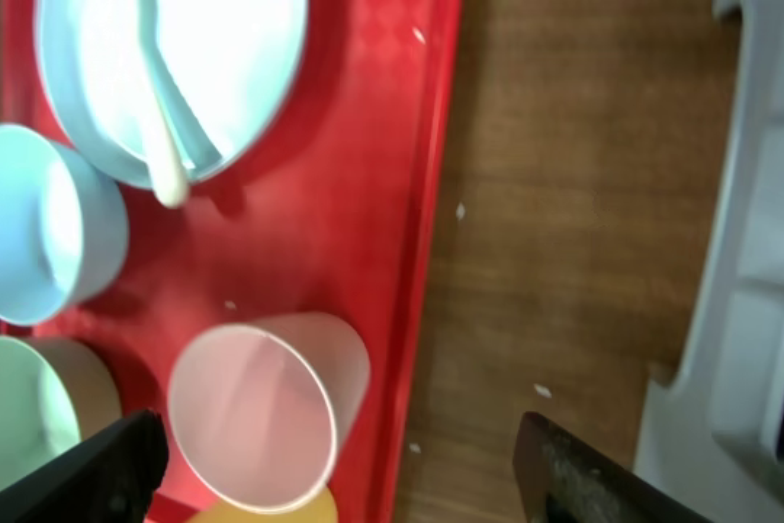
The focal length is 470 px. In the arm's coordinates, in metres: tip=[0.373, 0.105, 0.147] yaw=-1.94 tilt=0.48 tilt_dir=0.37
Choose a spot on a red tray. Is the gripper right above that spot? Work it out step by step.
Red tray: at (296, 234)
Going straight down, the gripper lands at: (438, 306)
Error right in the image ≈ -0.077 m
Error up in the image ≈ 0.037 m
Image right, in the arm's axes = (cos(yaw), sin(yaw)) = (cos(-1.94), sin(-1.94)) = (-0.361, -0.933)
Image up, in the arm's axes = (-sin(yaw), cos(yaw)) = (0.933, -0.361)
Move = error right * image right + error up * image up = -0.077 * (-0.361, -0.933) + 0.037 * (0.933, -0.361) = (0.062, 0.058) m
Goal = tip + move = (0.373, 0.105) + (0.062, 0.058) = (0.435, 0.163) m
Distance to move = sqrt(0.062^2 + 0.058^2) = 0.085 m
Lined up (within 0.02 m)? 0.085 >= 0.02, so no
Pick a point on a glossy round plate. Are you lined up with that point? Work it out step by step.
Glossy round plate: at (228, 41)
Going straight down, the gripper lands at: (438, 306)
Error right in the image ≈ -0.117 m
Error up in the image ≈ 0.145 m
Image right, in the arm's axes = (cos(yaw), sin(yaw)) = (cos(-1.94), sin(-1.94)) = (-0.361, -0.933)
Image up, in the arm's axes = (-sin(yaw), cos(yaw)) = (0.933, -0.361)
Move = error right * image right + error up * image up = -0.117 * (-0.361, -0.933) + 0.145 * (0.933, -0.361) = (0.178, 0.057) m
Goal = tip + move = (0.373, 0.105) + (0.178, 0.057) = (0.551, 0.162) m
Distance to move = sqrt(0.178^2 + 0.057^2) = 0.187 m
Lined up (within 0.02 m)? 0.187 >= 0.02, so no
